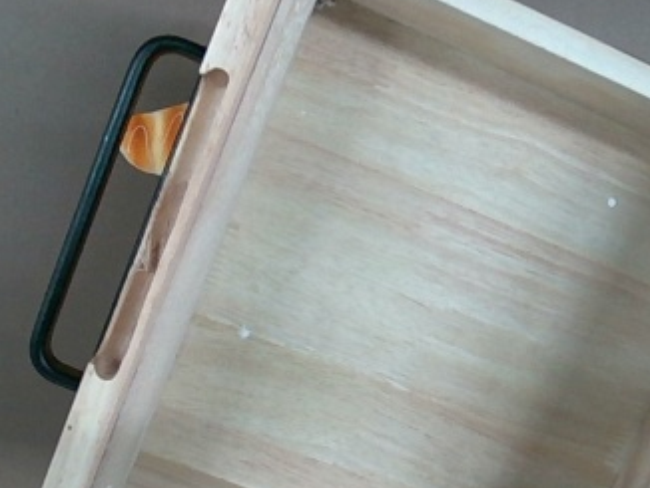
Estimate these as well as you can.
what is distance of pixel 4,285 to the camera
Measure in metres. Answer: The estimated depth of pixel 4,285 from the camera is 0.603 metres.
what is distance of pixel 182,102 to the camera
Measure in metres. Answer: The estimated depth of pixel 182,102 from the camera is 0.597 metres.
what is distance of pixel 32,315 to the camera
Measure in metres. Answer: The estimated depth of pixel 32,315 from the camera is 0.607 metres.
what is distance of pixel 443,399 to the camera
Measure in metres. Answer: The estimated depth of pixel 443,399 from the camera is 0.415 metres.
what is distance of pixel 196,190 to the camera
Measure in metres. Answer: The estimated depth of pixel 196,190 from the camera is 0.298 metres.
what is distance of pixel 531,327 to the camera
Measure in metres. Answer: The estimated depth of pixel 531,327 from the camera is 0.414 metres.
